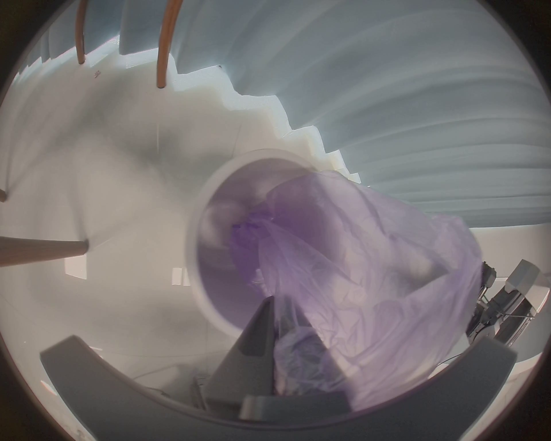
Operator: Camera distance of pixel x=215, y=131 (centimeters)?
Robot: 33.1
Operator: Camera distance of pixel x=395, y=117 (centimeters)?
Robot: 31.7
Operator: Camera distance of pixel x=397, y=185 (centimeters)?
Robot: 68.4
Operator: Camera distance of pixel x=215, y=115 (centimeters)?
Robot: 32.8
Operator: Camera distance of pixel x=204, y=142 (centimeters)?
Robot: 31.6
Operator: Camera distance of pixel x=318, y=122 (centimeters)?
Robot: 48.5
